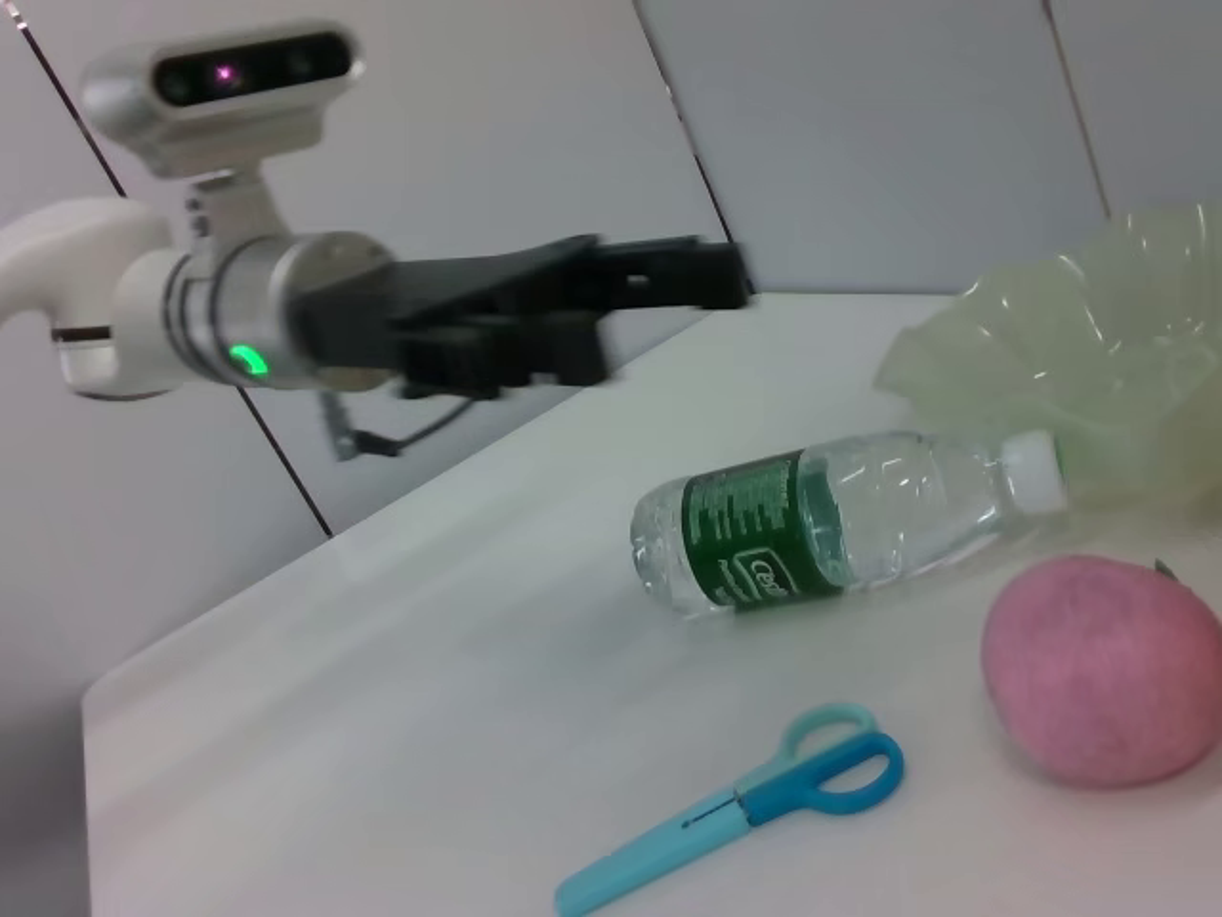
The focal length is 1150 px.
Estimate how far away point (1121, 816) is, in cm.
32.2
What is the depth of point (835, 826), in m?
0.37
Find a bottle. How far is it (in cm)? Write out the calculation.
Position in the image: (863, 511)
Edges: (637, 565), (1058, 463)
Size in pixels = sqrt((1058 - 637)^2 + (565 - 463)^2) = 433 px
True size ≈ 17.3 cm
Distance from the camera = focal length * true size / size in pixels = 1150 * 17.3 / 433 = 45.9 cm
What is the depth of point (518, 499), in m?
0.77
